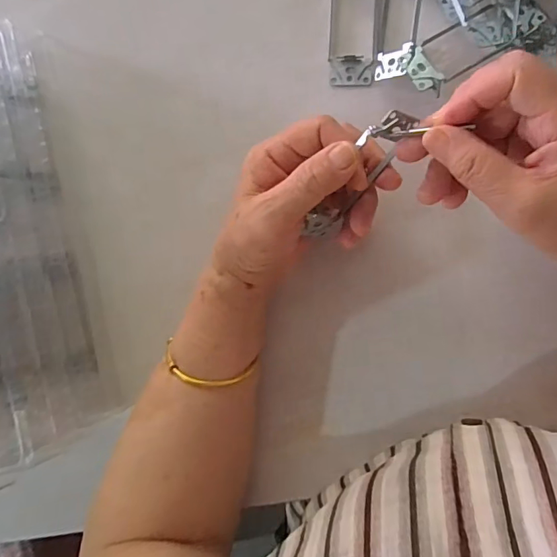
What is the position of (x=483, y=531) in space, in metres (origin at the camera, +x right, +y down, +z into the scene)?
(0.100, 0.119, 0.228)

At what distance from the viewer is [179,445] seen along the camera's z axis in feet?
1.129

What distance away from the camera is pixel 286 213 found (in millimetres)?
276

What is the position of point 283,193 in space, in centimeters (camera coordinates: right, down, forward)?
(0.5, -5.1, 27.2)

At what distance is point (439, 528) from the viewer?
0.234 metres

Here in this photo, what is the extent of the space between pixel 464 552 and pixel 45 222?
36.3cm

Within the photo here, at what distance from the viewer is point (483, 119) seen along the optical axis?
0.244m

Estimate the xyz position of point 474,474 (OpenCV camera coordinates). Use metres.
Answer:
(0.106, 0.101, 0.249)

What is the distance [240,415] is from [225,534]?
9.1cm

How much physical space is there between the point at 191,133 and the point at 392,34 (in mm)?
181

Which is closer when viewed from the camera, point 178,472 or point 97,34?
point 178,472

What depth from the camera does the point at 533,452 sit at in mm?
246

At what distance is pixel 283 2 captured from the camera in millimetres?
360

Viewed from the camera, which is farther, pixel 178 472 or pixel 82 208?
pixel 82 208

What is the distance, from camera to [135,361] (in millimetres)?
430

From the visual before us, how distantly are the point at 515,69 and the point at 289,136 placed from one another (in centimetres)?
13.6

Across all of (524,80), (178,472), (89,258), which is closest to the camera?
(524,80)

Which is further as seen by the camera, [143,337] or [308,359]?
[143,337]

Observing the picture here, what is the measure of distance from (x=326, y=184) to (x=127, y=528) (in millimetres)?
267

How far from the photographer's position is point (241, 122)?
1.244 feet

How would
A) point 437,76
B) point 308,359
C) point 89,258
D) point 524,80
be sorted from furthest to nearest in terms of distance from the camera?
point 89,258 → point 308,359 → point 437,76 → point 524,80

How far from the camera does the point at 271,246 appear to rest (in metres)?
0.291

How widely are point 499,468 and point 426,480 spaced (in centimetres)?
3.9
